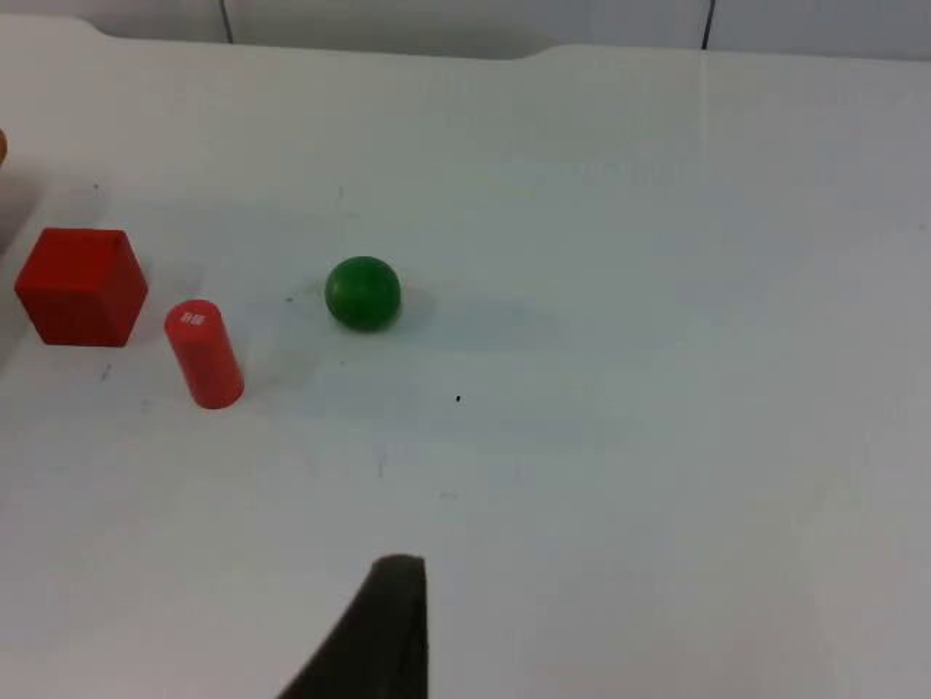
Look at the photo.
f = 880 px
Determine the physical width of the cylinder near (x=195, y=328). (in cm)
2.7 centimetres.
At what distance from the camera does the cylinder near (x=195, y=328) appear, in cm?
45.7 centimetres.
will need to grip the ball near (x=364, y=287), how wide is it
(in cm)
4.4 centimetres.
